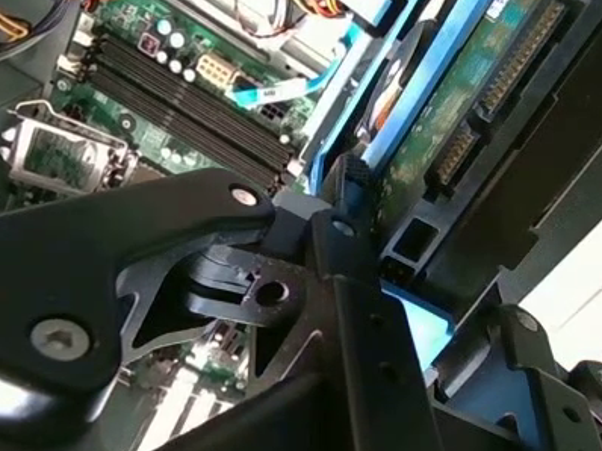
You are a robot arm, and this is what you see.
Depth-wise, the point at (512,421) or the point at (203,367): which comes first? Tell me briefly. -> Closer: the point at (512,421)
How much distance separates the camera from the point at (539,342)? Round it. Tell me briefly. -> It's 5 in away.
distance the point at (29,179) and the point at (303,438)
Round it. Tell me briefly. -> My estimate is 15 in.
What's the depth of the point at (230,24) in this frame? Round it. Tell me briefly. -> 14 in from the camera.
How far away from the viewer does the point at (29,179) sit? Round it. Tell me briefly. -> 16 in or so.
